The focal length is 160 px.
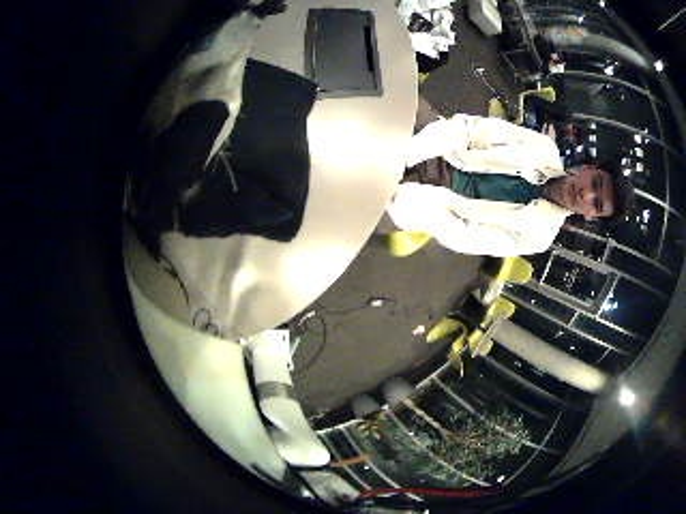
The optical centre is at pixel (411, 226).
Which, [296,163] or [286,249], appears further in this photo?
[286,249]

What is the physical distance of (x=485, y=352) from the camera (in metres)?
2.434

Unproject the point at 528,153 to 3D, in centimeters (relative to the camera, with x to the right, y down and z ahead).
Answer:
(37.5, -23.6, 41.6)

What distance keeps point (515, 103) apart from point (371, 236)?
292.0 centimetres

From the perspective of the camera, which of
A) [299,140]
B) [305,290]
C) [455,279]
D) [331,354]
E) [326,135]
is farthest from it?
[455,279]

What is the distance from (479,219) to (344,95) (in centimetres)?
51.4

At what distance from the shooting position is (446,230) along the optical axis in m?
0.554

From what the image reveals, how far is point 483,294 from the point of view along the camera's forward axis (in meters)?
3.151

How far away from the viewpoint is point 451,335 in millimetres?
2345

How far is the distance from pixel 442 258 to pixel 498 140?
1.488 m

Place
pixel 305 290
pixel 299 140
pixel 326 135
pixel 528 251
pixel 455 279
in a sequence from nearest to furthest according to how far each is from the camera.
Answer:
pixel 299 140, pixel 326 135, pixel 305 290, pixel 528 251, pixel 455 279

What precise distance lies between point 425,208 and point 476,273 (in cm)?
242.2

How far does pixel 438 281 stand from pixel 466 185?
1562mm

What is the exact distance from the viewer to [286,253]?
217 millimetres

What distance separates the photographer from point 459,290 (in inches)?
92.27

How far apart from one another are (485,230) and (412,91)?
1.519 ft

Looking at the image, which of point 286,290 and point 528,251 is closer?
point 286,290

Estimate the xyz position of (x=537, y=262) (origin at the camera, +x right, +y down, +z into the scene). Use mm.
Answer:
(2952, 848, 3134)

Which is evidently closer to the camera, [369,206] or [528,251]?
[369,206]

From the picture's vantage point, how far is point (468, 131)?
1.667ft

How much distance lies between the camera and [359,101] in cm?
22.0

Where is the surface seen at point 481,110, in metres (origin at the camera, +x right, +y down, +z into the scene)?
(0.814, -1.358, 1.527)

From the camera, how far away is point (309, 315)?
39.39 inches
